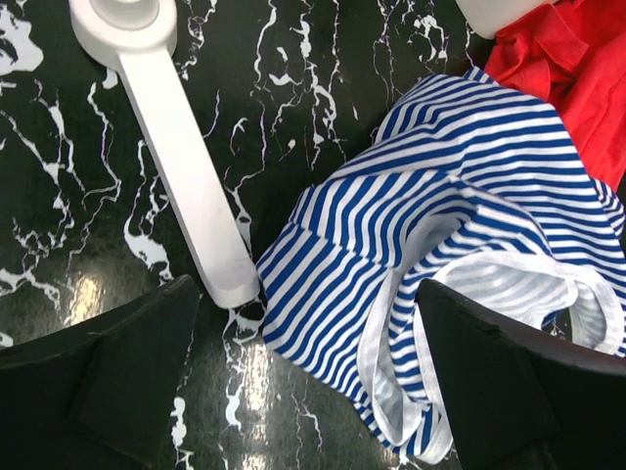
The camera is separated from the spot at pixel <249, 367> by 0.250 m.
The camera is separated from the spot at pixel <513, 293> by 0.253 m.
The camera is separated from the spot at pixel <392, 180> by 0.209 m.
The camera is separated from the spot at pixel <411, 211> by 0.221 m.
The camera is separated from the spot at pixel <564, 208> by 0.264 m.
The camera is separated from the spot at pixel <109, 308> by 0.225 m.
